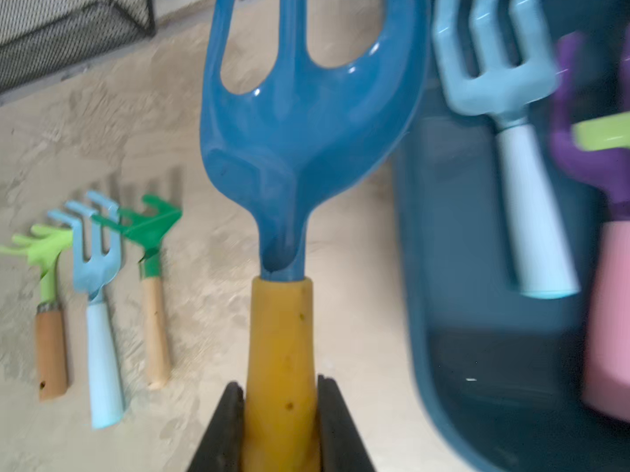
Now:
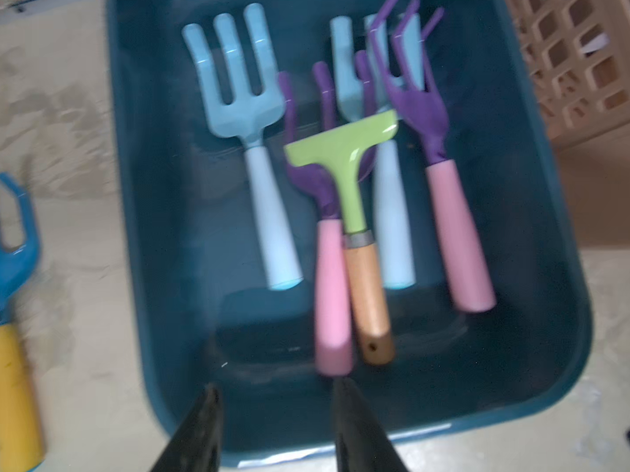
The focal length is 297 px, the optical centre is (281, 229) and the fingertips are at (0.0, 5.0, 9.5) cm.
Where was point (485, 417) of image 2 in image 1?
out of view
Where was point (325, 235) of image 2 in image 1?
[623, 240]
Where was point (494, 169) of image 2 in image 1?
out of view
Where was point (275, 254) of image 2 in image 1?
[540, 255]
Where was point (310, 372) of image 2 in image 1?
[570, 406]
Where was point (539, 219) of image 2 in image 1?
out of view
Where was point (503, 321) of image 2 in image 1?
out of view
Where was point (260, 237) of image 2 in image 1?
[514, 232]
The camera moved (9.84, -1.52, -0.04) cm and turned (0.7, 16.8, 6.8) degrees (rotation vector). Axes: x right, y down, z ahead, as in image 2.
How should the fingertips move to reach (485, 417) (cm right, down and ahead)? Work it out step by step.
Match in image 1: out of view, so can't triangulate
Depth by eye ~ 15.7 cm
Right of the camera ~ 10.8 cm
Down from the camera ~ 9.4 cm
Offset = (right, down, depth) - fingertips = (10.8, 9.4, 15.7) - (0.0, 5.0, 9.5) = (10.8, 4.4, 6.2) cm
Between the fingers? no
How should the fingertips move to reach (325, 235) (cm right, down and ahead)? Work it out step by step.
Match in image 1: (623, 240)
Lens distortion: small
Without the rotation = (623, 240) rotated by (-0.7, -16.8, -6.8) degrees = (468, 214)
Disparity in x = 468 - 325 = 143 px
Pixels from centre = 468 - 281 = 187 px
Depth = (focal length * move right - pixels from centre * move ahead) / disparity = (297 * 9.84 - 187 * (-0.04)) / 143 = (2922.48 - (-7.48)) / 143 = 2929.96 / 143 = 20.5 cm
Right of the camera = (x - centre x) * depth / focal length = (325 - 281) * 20.5 / 297 = 3.0 cm
Down from the camera = (y - centre y) * depth / focal length = (235 - 229) * 20.5 / 297 = 0.4 cm
Offset = (right, down, depth) - fingertips = (3.0, 0.4, 20.5) - (0.0, 5.0, 9.5) = (3.0, -4.6, 11.0) cm
Between the fingers? no
